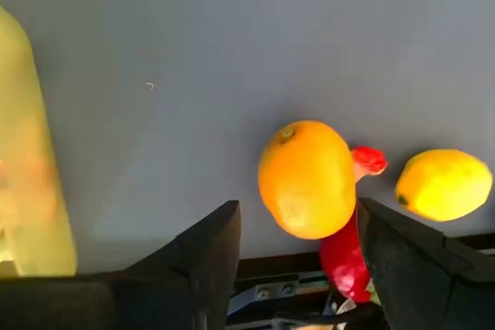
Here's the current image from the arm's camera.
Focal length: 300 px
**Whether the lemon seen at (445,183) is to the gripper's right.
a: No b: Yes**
b

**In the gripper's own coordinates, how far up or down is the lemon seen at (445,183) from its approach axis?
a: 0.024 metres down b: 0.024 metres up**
a

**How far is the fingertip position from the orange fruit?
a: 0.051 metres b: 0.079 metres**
a

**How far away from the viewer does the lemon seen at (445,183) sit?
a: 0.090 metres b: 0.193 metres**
b

